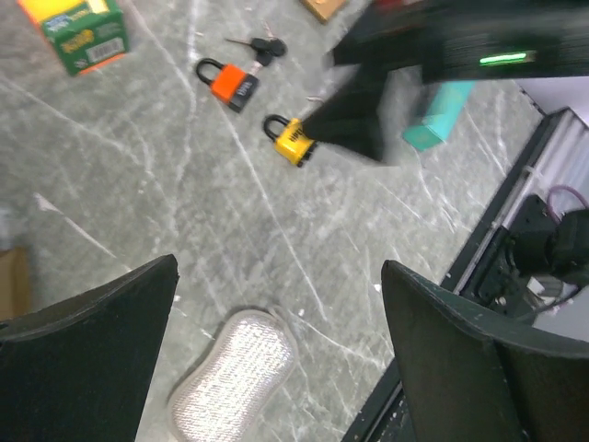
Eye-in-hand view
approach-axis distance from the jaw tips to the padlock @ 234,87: 30.3 cm.
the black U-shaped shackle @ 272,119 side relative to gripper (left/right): Left.
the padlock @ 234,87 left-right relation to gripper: Left.
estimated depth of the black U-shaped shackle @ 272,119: 44.6 cm.
